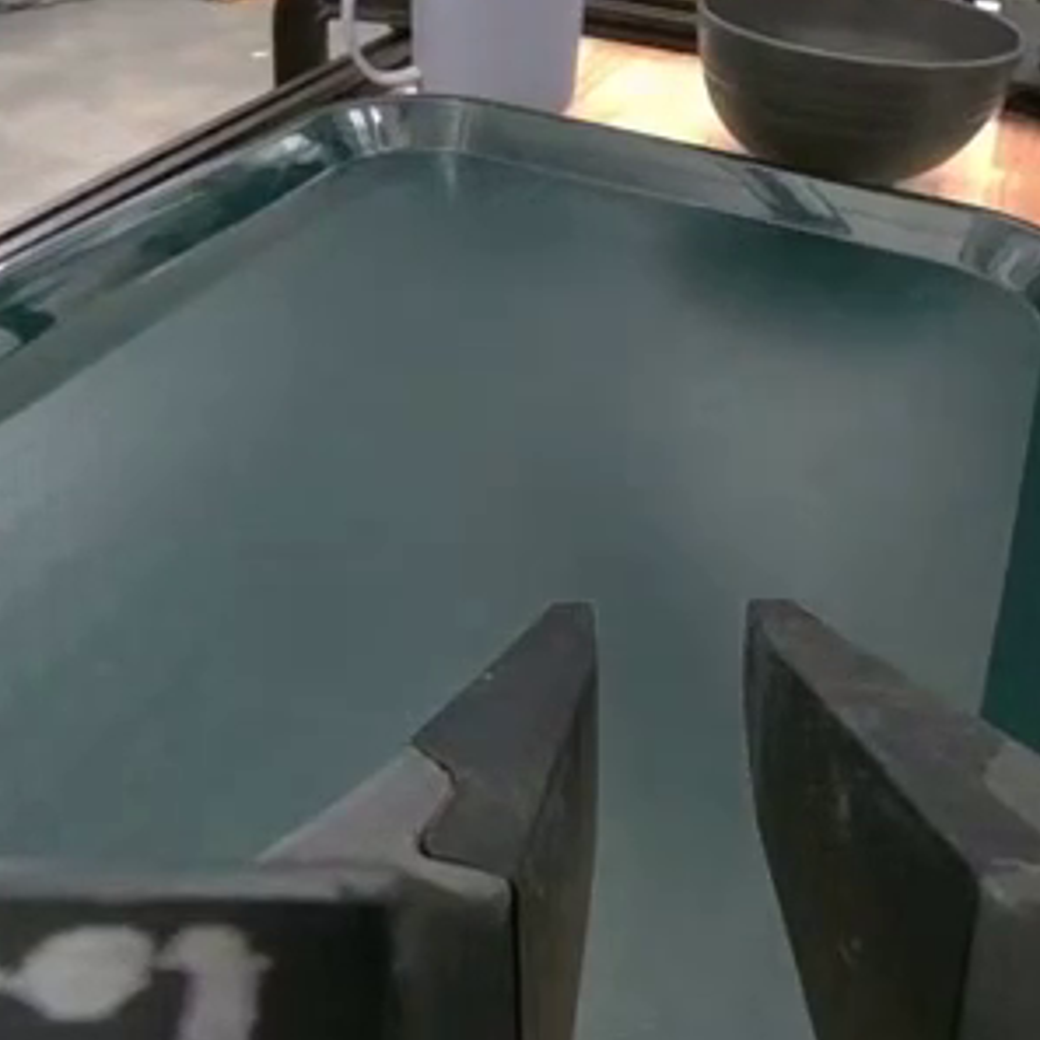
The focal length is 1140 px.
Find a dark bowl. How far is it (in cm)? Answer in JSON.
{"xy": [856, 64], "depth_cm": 48.1}
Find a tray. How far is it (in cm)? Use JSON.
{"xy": [47, 579], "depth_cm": 28.3}
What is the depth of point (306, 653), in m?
0.270
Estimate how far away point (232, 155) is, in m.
0.464
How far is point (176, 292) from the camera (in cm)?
40.6
